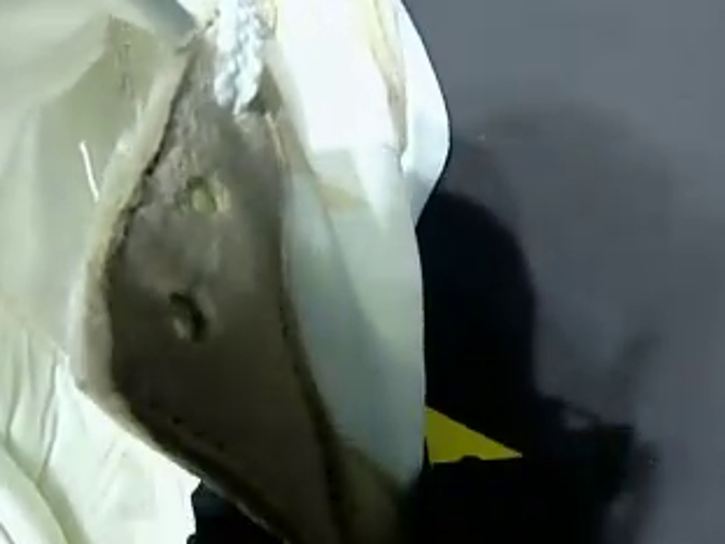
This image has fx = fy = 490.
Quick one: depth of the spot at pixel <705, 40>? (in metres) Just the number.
0.125
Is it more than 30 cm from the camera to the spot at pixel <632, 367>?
No.
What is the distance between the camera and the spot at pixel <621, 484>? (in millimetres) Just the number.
130
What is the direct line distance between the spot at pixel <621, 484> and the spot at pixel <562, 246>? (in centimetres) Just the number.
7.9
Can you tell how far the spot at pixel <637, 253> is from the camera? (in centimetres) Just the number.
13.1
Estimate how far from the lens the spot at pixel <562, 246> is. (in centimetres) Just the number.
13.6
